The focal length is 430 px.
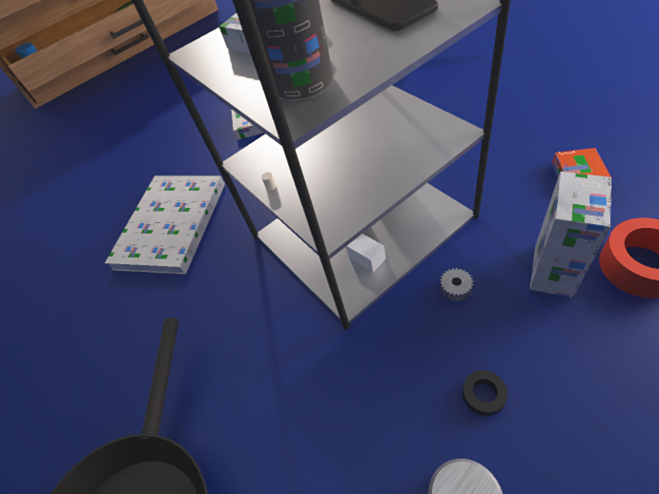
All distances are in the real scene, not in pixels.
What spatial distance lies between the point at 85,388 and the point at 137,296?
176 mm

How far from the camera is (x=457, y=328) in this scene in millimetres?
655

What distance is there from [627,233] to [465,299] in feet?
0.85

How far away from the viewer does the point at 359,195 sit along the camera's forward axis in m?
0.60

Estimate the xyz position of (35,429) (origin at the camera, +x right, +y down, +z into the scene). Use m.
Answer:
(-0.459, 0.285, 0.681)

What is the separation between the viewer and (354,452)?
1.890ft

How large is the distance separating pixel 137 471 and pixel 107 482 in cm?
4.4

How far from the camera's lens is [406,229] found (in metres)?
0.78

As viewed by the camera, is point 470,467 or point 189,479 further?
point 189,479

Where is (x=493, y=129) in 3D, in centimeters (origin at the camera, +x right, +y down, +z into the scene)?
(34.8, -24.9, 90.7)

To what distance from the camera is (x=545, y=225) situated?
636 mm

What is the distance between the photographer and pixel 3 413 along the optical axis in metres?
0.71

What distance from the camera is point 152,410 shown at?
2.007ft

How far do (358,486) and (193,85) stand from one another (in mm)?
1111

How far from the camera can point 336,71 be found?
463 mm

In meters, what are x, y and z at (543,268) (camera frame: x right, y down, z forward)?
(0.311, 0.031, 0.621)

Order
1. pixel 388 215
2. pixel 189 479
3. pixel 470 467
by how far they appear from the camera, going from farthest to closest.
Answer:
pixel 388 215 > pixel 189 479 > pixel 470 467

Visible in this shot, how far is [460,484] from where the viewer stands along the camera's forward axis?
50.1 cm

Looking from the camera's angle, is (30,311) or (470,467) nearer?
(470,467)

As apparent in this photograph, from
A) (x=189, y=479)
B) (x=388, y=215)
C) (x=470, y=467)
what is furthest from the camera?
(x=388, y=215)

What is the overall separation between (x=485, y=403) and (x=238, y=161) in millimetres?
506

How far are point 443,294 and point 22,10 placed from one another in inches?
51.65

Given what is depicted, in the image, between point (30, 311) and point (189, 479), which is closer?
point (189, 479)
